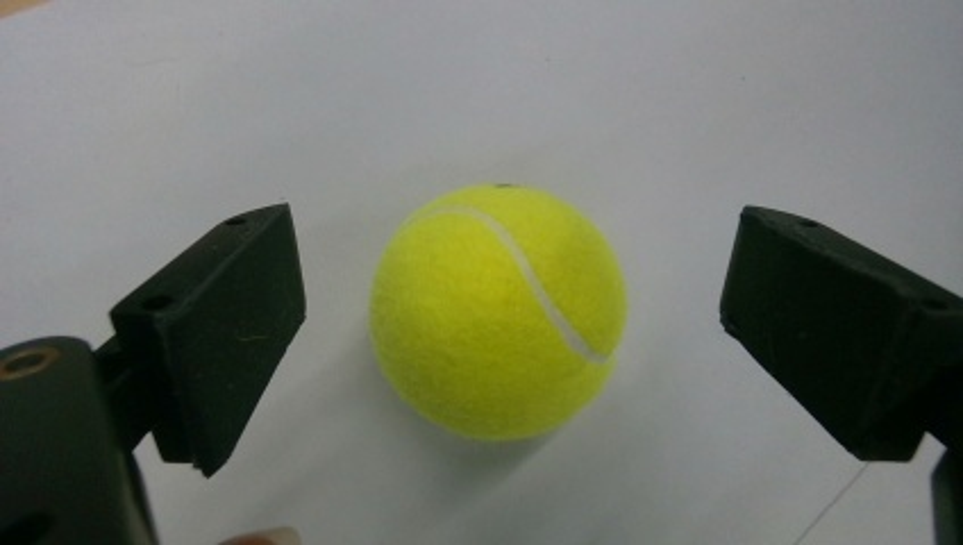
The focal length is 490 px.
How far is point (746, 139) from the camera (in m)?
0.199
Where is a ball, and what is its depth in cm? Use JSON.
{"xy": [500, 309], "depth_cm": 10.0}
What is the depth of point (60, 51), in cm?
16.9
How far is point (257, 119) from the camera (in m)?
0.171
